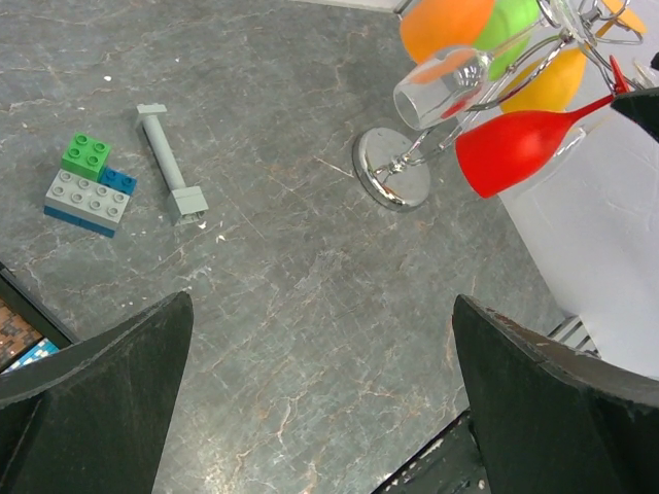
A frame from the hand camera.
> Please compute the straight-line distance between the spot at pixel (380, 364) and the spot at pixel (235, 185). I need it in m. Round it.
roughly 0.29 m
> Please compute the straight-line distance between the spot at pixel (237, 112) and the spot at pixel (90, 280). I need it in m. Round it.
roughly 0.29 m
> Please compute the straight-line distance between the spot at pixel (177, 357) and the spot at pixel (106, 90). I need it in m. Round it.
roughly 0.47 m
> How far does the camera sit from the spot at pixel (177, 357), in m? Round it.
roughly 0.13 m
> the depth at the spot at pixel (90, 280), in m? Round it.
roughly 0.42 m
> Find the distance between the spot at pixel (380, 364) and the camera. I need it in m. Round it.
roughly 0.56 m
